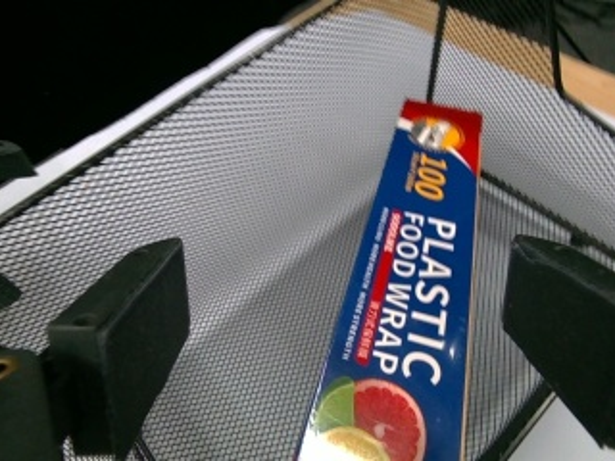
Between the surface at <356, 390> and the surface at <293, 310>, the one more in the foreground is the surface at <356, 390>.
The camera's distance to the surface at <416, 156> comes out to 9.4 inches.
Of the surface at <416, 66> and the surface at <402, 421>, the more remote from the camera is the surface at <416, 66>.
